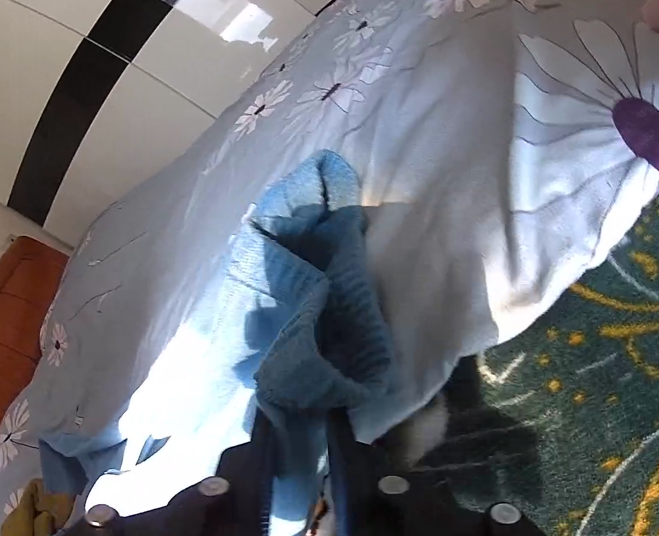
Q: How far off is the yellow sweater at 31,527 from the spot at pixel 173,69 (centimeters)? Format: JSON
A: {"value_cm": 175.8}
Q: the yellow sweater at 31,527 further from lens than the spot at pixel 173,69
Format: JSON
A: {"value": false}
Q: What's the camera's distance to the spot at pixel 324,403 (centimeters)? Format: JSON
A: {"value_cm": 11.0}
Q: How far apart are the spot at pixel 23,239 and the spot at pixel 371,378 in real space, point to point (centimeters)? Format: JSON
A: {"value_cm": 196.9}
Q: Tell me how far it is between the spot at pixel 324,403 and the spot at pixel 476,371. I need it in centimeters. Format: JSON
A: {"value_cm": 6.4}
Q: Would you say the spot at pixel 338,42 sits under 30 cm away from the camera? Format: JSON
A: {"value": false}
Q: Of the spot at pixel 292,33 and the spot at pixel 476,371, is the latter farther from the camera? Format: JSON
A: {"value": false}
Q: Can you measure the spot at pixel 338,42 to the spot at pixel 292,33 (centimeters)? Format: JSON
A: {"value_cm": 108.5}
